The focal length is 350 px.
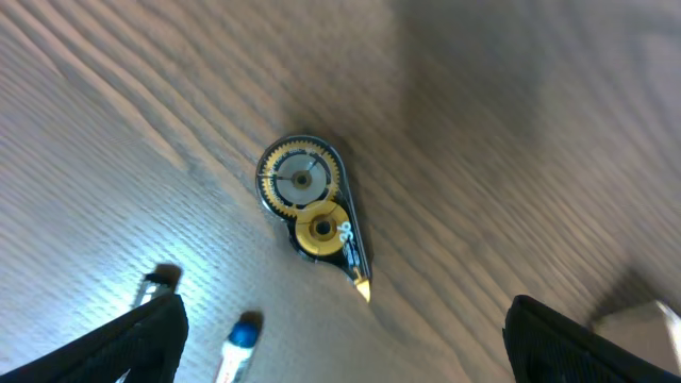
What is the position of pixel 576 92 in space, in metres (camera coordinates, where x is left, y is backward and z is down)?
(-0.148, -0.218, -0.064)

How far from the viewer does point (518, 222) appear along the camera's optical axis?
21.5 cm

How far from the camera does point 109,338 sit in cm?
6.7

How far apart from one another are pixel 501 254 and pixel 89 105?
24.6 cm

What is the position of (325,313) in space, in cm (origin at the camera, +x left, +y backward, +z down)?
(1.1, -19.8, 6.9)

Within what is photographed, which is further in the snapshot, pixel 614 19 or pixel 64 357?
pixel 614 19

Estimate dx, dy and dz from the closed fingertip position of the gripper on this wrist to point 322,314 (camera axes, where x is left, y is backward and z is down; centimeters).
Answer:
(1.1, -10.3, 3.6)

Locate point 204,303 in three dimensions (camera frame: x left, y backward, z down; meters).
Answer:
(0.076, -0.188, 0.061)

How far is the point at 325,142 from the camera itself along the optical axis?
17.9cm

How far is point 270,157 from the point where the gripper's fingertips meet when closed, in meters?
0.104

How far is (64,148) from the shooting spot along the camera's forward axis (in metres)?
0.174

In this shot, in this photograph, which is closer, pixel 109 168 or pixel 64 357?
pixel 64 357

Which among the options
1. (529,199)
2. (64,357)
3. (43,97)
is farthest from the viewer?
(529,199)

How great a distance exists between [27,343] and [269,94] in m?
0.179

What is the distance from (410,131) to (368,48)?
0.173 feet

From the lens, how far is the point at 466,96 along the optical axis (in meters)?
0.207

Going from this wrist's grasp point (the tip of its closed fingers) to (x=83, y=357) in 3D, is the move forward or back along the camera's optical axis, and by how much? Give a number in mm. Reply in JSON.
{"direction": "back", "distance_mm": 35}

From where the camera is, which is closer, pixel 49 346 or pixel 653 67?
pixel 49 346

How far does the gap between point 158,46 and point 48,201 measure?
97 mm

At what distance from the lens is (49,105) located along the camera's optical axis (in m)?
0.173

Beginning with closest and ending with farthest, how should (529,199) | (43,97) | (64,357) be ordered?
(64,357) < (43,97) < (529,199)

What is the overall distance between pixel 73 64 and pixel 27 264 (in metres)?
0.104

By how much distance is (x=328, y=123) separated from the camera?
194 millimetres

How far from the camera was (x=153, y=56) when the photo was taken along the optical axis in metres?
0.179

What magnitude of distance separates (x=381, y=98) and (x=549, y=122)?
0.110 metres

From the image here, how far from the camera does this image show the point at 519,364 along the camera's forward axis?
8.8cm

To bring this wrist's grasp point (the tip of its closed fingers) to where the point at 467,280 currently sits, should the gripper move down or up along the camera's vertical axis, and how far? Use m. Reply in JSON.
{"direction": "down", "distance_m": 0.020}
